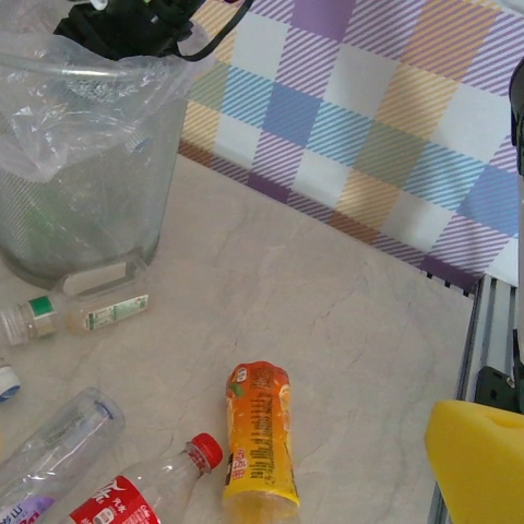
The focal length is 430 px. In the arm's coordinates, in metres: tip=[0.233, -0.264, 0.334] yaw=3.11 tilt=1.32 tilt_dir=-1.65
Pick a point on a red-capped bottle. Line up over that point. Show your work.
Red-capped bottle: pixel (150, 485)
Going straight down, the gripper lands: below the image
Offset right in the image ≈ -0.004 m
Offset up in the image ≈ 0.090 m
Image right, in the arm's axes = (cos(yaw), sin(yaw)) = (cos(3.11), sin(3.11)) = (-1.000, 0.032)
Image up, in the arm's axes = (-sin(yaw), cos(yaw)) = (-0.032, -1.000)
Move = offset right * image right + offset up * image up = -0.004 * (-1.000, 0.032) + 0.090 * (-0.032, -1.000) = (0.001, -0.090) m
Goal = tip + move = (0.233, -0.264) + (0.001, -0.090) = (0.234, -0.354) m
Length of the move = sqrt(0.001^2 + (-0.090)^2) = 0.090 m
Lined up before moving (within 0.02 m)? 0.090 >= 0.02, so no
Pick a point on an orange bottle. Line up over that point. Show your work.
Orange bottle: pixel (258, 438)
Going straight down, the gripper lands: below the image
Offset right in the image ≈ 0.084 m
Offset up in the image ≈ 0.132 m
Image right, in the arm's axes = (cos(yaw), sin(yaw)) = (cos(3.11), sin(3.11)) = (-1.000, 0.032)
Image up, in the arm's axes = (-sin(yaw), cos(yaw)) = (-0.032, -1.000)
Move = offset right * image right + offset up * image up = 0.084 * (-1.000, 0.032) + 0.132 * (-0.032, -1.000) = (-0.088, -0.129) m
Goal = tip + move = (0.233, -0.264) + (-0.088, -0.129) = (0.145, -0.393) m
Length of the move = sqrt((-0.088)^2 + (-0.129)^2) = 0.156 m
Lined up before moving (within 0.02 m)? 0.156 >= 0.02, so no
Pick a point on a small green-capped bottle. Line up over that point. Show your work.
Small green-capped bottle: pixel (78, 317)
Going straight down, the gripper lands: below the image
Offset right in the image ≈ -0.096 m
Offset up in the image ≈ 0.265 m
Image right, in the arm's axes = (cos(yaw), sin(yaw)) = (cos(3.11), sin(3.11)) = (-1.000, 0.032)
Image up, in the arm's axes = (-sin(yaw), cos(yaw)) = (-0.032, -1.000)
Move = offset right * image right + offset up * image up = -0.096 * (-1.000, 0.032) + 0.265 * (-0.032, -1.000) = (0.088, -0.268) m
Goal = tip + move = (0.233, -0.264) + (0.088, -0.268) = (0.321, -0.532) m
Length of the move = sqrt(0.088^2 + (-0.268)^2) = 0.282 m
Lined up before moving (within 0.02 m)? 0.282 >= 0.02, so no
